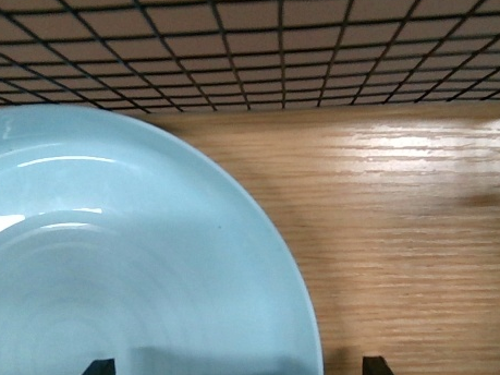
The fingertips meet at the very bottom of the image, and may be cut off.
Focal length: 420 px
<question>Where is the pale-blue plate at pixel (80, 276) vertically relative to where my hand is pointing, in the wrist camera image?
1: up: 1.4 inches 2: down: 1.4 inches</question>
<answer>1</answer>
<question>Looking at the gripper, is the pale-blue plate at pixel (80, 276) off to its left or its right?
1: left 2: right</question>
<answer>1</answer>
